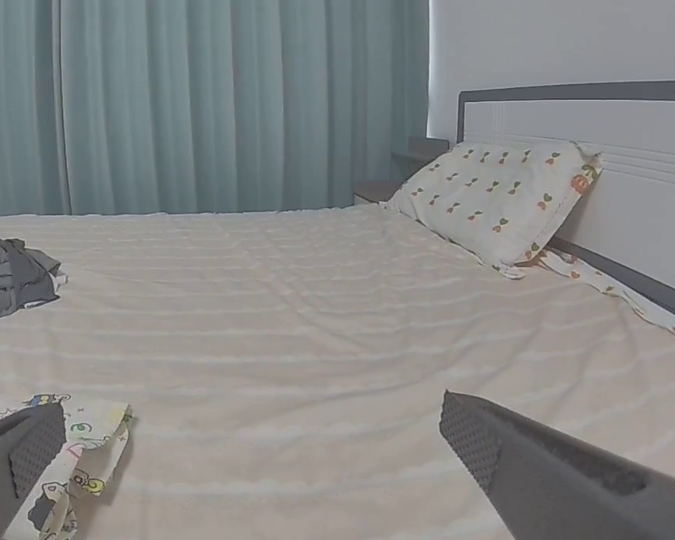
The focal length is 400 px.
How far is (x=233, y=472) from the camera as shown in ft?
1.29

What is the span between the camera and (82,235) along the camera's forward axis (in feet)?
3.58

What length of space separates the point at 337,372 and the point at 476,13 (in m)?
1.45

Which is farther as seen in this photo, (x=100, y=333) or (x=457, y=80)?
(x=457, y=80)

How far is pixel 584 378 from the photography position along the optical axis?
0.57 meters

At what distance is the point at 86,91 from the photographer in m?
1.36

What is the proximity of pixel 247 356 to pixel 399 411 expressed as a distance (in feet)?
0.77

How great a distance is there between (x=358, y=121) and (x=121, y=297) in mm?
1423

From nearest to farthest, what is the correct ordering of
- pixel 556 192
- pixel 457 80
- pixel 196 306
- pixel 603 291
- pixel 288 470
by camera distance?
pixel 288 470
pixel 196 306
pixel 603 291
pixel 556 192
pixel 457 80

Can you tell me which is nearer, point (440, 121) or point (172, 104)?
point (172, 104)

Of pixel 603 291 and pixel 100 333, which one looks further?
pixel 603 291

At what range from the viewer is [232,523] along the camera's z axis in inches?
13.03

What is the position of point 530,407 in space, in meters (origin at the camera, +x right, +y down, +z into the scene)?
(0.254, 0.180, 0.515)

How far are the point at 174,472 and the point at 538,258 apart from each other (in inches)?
37.56

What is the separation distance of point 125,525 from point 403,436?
1.006 ft

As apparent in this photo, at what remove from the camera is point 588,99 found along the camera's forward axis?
3.094 feet

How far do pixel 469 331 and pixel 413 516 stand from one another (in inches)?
15.28

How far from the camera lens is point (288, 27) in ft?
5.02

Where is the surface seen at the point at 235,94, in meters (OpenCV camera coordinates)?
(-0.419, -0.743, 1.568)

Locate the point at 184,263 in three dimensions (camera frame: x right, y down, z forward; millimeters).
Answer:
(-369, -9, 934)

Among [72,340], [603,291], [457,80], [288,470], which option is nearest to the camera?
[288,470]

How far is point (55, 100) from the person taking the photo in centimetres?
132.1

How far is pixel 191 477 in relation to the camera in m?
0.38
